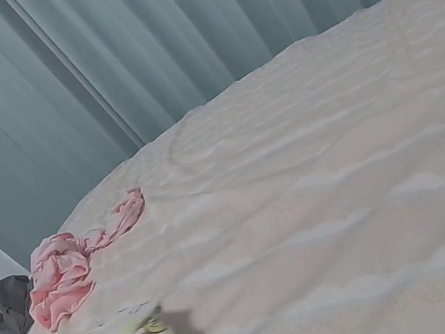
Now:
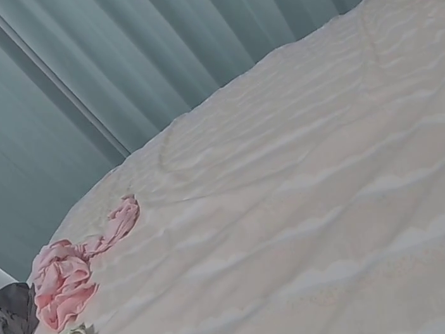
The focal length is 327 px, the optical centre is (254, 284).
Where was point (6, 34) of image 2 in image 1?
[22, 22]
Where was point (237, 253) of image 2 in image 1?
[242, 257]
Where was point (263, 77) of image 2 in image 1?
[282, 69]
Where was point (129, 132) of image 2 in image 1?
[145, 124]
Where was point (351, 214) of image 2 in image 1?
[380, 218]
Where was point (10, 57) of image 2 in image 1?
[25, 45]
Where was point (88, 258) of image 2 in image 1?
[89, 253]
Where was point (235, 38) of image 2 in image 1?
[255, 32]
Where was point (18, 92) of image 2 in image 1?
[32, 81]
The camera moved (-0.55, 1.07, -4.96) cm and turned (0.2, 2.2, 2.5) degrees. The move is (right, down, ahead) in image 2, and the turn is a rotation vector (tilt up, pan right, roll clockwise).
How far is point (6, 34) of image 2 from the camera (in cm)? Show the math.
In image 1: (22, 22)
Lens distortion: too large to triangulate
Estimated depth ≈ 106.2 cm
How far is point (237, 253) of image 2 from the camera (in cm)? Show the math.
In image 1: (242, 257)
Lens distortion: small
With the camera's turn undone = (242, 257) rotated by (-0.2, -2.2, -2.5) degrees = (228, 259)
Disparity in x = 228 − 237 = -9 px, too small to triangulate
Estimated depth ≈ 35.5 cm
